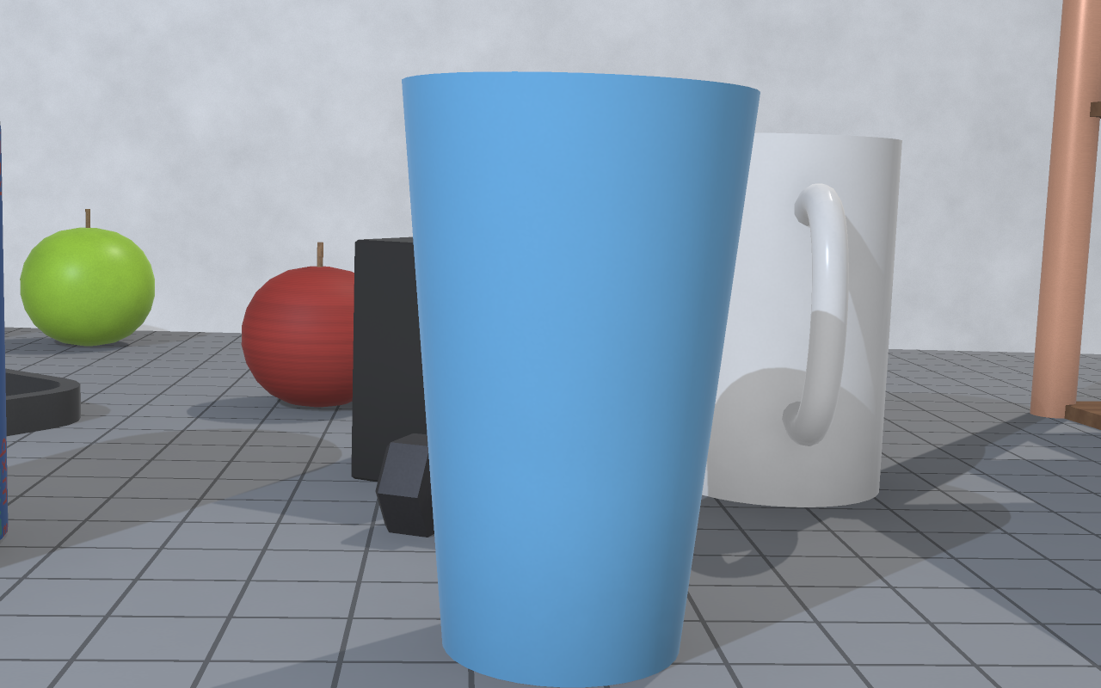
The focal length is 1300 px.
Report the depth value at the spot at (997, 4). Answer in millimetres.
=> 995 millimetres.
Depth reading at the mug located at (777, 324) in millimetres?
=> 391 millimetres, roughly.
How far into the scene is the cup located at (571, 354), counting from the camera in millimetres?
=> It's 235 millimetres away.
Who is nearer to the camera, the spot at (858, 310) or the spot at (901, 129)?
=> The spot at (858, 310) is closer.
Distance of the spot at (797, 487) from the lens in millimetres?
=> About 396 millimetres.
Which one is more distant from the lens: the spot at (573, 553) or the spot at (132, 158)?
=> It's the spot at (132, 158).
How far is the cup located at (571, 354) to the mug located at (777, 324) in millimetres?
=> Just about 169 millimetres.
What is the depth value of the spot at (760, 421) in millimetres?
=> Somewhere near 395 millimetres.
